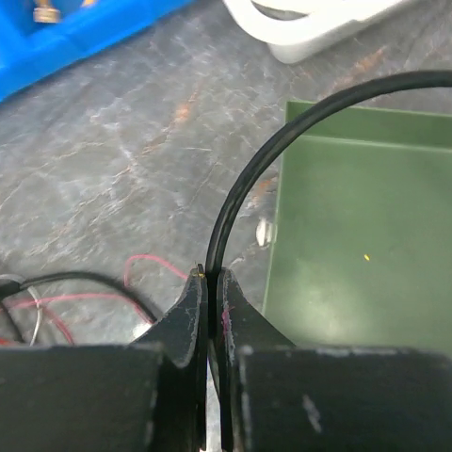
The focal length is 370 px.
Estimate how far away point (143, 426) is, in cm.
3.1
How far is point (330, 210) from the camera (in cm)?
30.1
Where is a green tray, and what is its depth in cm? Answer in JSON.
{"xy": [395, 250], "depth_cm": 29.1}
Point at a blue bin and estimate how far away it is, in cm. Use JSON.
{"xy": [29, 51], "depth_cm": 29.5}
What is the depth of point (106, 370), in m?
0.03
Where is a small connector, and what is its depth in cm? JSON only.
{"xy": [44, 14], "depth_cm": 28.1}
